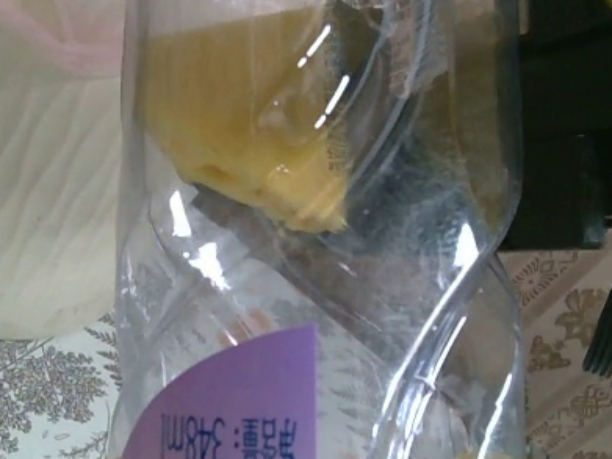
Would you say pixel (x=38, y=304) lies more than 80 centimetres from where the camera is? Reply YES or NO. NO
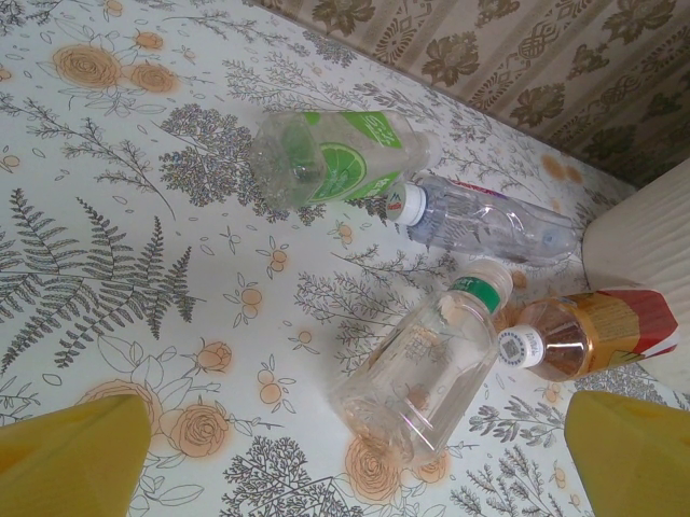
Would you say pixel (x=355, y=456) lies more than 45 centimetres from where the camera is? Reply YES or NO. NO
